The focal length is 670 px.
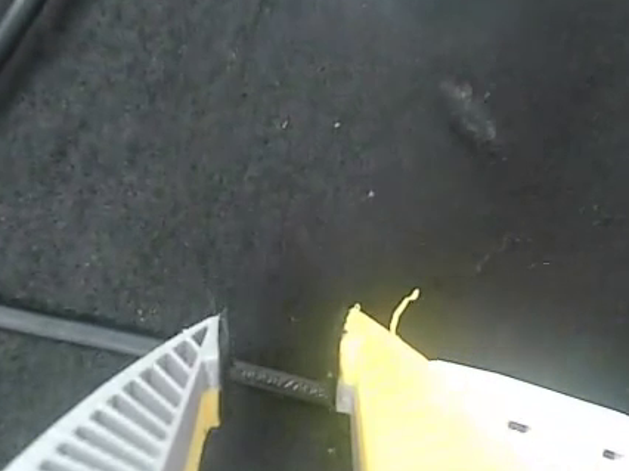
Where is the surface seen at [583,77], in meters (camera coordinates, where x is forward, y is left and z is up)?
(0.168, -0.066, 0.039)

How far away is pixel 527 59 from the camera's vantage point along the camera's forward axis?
0.543ft

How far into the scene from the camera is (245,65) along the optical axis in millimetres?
151

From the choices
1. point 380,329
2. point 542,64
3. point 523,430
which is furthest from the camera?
point 542,64

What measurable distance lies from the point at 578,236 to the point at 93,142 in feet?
0.382

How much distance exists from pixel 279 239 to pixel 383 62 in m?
0.048

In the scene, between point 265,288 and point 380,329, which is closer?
point 380,329

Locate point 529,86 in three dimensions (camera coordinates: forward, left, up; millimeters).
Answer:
(165, -52, 36)

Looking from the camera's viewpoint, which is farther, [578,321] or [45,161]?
[578,321]

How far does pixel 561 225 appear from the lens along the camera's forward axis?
0.546 feet

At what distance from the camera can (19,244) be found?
0.141 m

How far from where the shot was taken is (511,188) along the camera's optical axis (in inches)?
6.46

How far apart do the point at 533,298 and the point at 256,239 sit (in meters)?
0.069

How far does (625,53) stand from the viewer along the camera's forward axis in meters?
0.171

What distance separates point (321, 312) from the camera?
6.05 inches

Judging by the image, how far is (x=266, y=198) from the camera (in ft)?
0.497

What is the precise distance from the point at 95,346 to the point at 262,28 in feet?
0.260

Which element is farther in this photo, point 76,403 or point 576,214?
point 576,214

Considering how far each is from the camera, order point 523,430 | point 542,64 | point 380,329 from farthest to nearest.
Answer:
point 542,64 → point 523,430 → point 380,329

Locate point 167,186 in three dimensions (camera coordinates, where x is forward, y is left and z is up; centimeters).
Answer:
(14.7, 3.2, 1.1)

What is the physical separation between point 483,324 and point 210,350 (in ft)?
0.242

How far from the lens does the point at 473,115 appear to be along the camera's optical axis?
162 mm

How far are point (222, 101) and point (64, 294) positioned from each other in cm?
5.5
